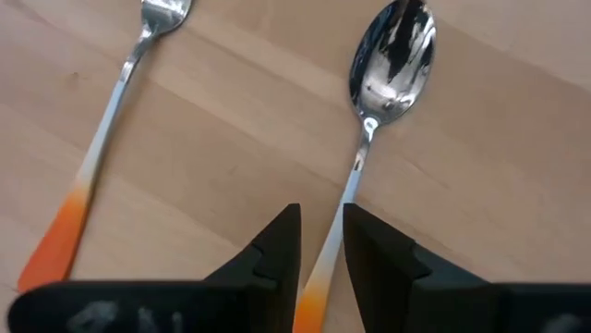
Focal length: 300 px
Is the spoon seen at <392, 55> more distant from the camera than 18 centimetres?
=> no
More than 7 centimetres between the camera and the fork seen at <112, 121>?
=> yes
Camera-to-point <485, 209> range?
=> Estimated at 13.6 centimetres.
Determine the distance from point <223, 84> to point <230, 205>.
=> That's roughly 6.0 centimetres.
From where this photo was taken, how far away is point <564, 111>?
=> Around 13.8 centimetres.
